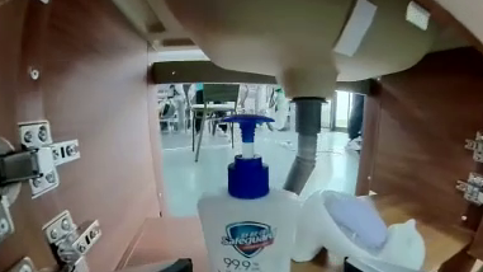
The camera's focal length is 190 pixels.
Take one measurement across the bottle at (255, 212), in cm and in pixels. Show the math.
Physical size ~ 7.3 cm
Opposite edges: (198, 212), (297, 212)
Apparent size = 297 - 198 = 99 px
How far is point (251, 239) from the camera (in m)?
0.129
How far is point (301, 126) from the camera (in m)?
0.271
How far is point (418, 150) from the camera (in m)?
0.359
